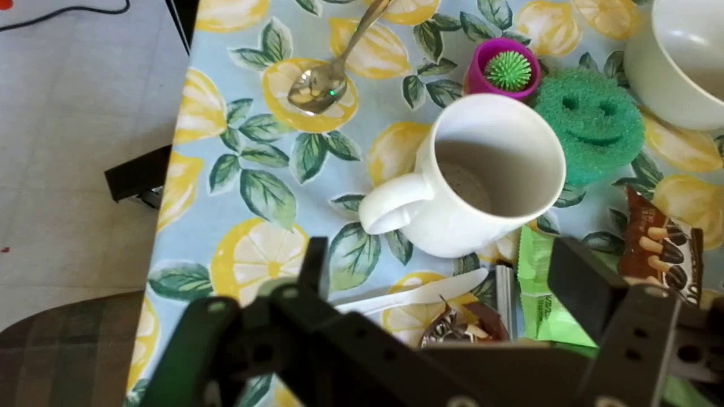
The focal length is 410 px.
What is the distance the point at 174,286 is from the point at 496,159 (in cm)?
24.0

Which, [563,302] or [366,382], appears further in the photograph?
[563,302]

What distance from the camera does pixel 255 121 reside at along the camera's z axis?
0.33 meters

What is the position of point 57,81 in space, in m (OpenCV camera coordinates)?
(-0.802, -0.324, 1.086)

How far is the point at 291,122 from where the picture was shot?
13.00 inches

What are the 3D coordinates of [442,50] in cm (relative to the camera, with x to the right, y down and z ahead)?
(7.4, -14.3, 38.5)

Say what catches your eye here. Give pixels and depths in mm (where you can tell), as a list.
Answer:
- brown snack wrapper (465,328): 282 mm
- green smiley sponge (588,133): 334 mm
- green wrapper (540,282)
- spiky green ball (508,70): 347 mm
- metal spoon (319,87): 324 mm
- white plastic knife (421,294): 298 mm

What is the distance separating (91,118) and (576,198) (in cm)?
115.6

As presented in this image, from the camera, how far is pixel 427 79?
1.216ft

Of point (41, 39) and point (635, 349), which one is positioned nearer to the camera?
point (635, 349)

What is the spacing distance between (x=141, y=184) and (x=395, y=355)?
95.3 centimetres

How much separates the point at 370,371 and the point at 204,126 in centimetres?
28.4

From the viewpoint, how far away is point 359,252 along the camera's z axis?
0.999 ft

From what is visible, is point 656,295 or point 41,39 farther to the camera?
point 41,39

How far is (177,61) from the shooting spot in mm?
1155

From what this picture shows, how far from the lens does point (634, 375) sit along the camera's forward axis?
0.08m

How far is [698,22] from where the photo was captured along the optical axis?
404mm

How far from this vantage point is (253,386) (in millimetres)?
262
